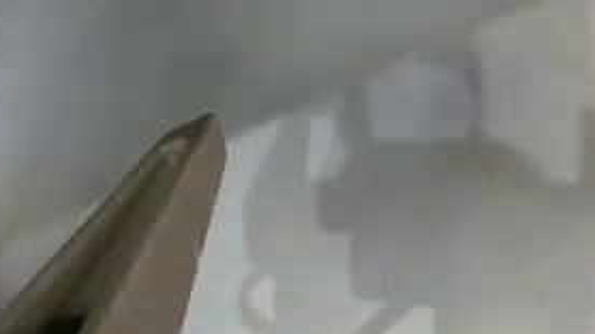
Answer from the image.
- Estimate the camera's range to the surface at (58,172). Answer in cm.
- 29.2 cm
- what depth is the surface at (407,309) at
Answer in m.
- 0.247 m
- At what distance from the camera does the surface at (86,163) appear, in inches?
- 11.4 in
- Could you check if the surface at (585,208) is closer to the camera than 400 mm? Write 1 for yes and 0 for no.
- 1
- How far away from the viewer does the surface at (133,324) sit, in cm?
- 9.7 cm
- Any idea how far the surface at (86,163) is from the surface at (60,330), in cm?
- 20.5 cm
